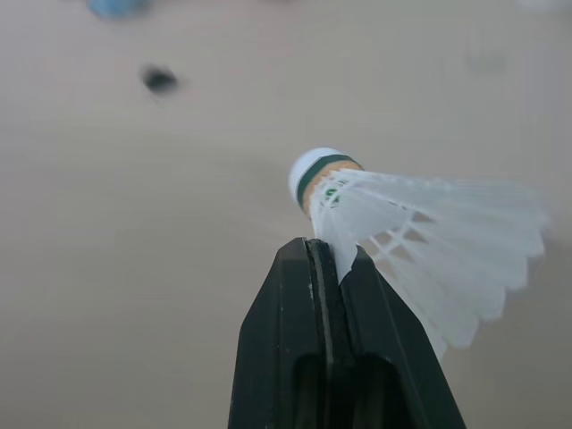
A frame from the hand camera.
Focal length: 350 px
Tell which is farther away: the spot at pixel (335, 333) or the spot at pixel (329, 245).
The spot at pixel (329, 245) sits farther back.
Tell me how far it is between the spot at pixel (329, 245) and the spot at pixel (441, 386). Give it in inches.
Somewhere around 1.5 in.
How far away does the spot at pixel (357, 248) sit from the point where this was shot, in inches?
About 3.2 in from the camera.
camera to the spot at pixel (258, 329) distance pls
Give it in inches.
Estimated at 2.5 in.
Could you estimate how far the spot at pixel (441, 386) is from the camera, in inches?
The depth is 2.2 in.
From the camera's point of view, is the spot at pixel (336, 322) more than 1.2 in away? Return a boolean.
True
